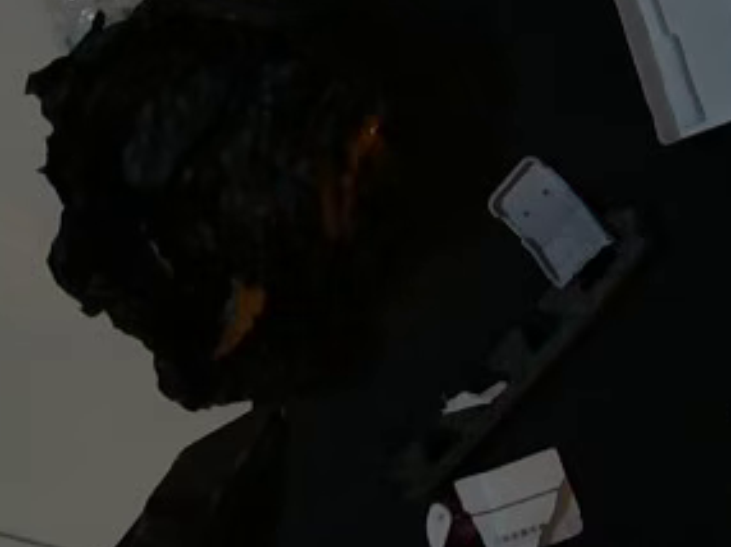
distance from camera to the surface at (228, 159)?
67.5 cm.

What's the distance to the surface at (484, 430) from the camera position?
68.2 cm.

35 cm — is the surface at (604, 264) closer than that to the camera? (yes/no)
No.

